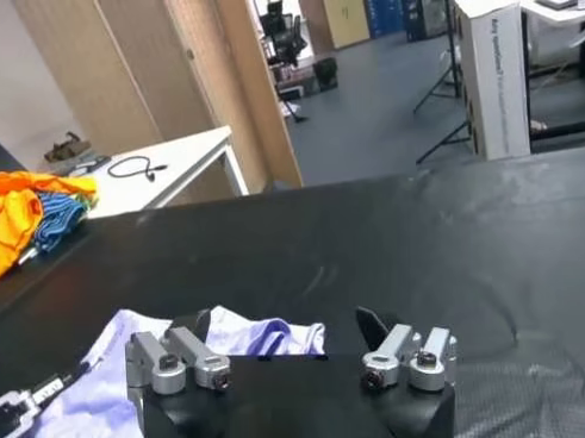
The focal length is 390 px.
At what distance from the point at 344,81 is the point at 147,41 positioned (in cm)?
344.8

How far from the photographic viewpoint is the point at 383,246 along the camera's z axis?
0.47 meters

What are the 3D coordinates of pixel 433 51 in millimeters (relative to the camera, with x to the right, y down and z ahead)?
(1665, -1991, 4800)

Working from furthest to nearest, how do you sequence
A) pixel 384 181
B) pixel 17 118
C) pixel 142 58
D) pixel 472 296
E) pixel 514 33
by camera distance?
1. pixel 17 118
2. pixel 142 58
3. pixel 514 33
4. pixel 384 181
5. pixel 472 296

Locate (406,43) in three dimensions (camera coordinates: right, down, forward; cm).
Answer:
(162.2, -250.5, 573.2)

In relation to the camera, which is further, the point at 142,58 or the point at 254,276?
the point at 142,58

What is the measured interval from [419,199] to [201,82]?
1.75 m

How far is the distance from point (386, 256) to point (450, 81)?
3569 mm

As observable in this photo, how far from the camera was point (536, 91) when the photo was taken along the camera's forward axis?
2.80 m

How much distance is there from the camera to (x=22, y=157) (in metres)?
3.30

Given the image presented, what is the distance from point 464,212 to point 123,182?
0.98 metres

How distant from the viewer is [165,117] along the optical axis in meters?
2.26

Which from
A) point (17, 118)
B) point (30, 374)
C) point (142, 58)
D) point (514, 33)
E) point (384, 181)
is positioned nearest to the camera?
point (30, 374)

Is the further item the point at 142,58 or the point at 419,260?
the point at 142,58

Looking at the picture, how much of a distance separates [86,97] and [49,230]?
5.935 feet

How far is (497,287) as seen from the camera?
1.205 feet

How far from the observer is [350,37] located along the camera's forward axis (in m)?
6.94

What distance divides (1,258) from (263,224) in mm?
614

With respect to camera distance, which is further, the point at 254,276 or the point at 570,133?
the point at 570,133

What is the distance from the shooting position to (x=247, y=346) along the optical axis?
0.33 m

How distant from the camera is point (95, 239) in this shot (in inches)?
31.57

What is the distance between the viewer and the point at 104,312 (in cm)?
54.2

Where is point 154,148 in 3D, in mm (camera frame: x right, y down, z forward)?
(-518, -264, 1435)
